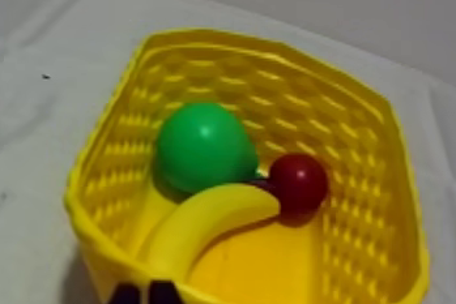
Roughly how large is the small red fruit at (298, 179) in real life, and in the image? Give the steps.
Real span ≈ 4.5 cm
Opposite edges: (288, 154), (311, 211)
Span in pixels = √((311 - 288)² + (211 - 154)²) = 61 px
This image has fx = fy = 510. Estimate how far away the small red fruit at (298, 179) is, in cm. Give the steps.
Distance from the camera = focal length × real span / span in pixels = 510 × 4.5 / 61 = 37.6 cm
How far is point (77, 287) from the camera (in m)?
0.310
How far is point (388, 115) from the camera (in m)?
0.323
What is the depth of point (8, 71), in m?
0.455
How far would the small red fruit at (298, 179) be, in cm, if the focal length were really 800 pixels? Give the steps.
Distance from the camera = focal length × real span / span in pixels = 800 × 4.5 / 61 = 59.0 cm
